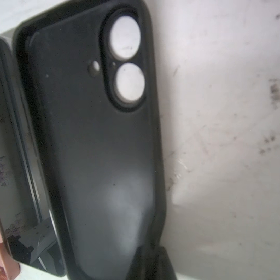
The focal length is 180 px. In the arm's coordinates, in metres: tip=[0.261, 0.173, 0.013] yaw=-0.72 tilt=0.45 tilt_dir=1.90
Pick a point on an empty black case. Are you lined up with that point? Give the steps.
Empty black case: pixel (95, 152)
Where the gripper would land: (149, 250)
Offset right in the picture ≈ -0.031 m
Offset up in the picture ≈ 0.050 m
Picture right, in the arm's axes = (cos(yaw), sin(yaw)) = (cos(-0.72), sin(-0.72)) = (0.752, -0.659)
Picture up, in the arm's axes = (-sin(yaw), cos(yaw)) = (0.659, 0.752)
Move = offset right × picture right + offset up × picture up = -0.031 × (0.752, -0.659) + 0.050 × (0.659, 0.752) = (0.010, 0.058) m
Goal = tip + move = (0.261, 0.173) + (0.010, 0.058) = (0.271, 0.231) m
Length of the move = √(0.010² + 0.058²) = 0.059 m
Lined up (within 0.02 m)? 0.059 ≥ 0.02, so no
